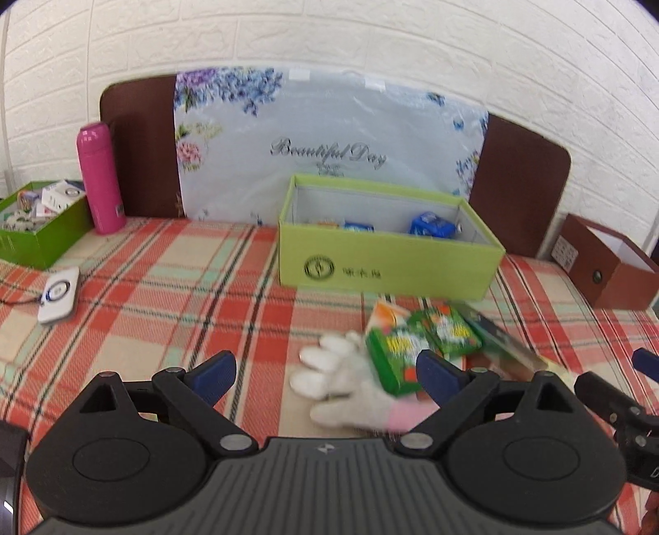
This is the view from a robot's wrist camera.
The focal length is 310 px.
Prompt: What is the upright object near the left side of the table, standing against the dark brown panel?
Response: It is a pink bottle.

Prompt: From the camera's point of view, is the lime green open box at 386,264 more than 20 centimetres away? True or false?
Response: True

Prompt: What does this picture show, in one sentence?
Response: A black robotic gripper faces a table with a plaid cloth that holds boxes, a bottle, a glove and some small packets.

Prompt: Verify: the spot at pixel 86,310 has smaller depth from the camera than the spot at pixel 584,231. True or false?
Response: True

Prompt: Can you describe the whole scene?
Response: A table covered with a red, cream and green plaid cloth stands by a white brick-patterned wall, with boxes, a bottle, a white glove and green packets on it. Behind the items, a pale floral sheet is draped over a dark brown panel. Black gripper parts with blue tips fill the bottom of the view.

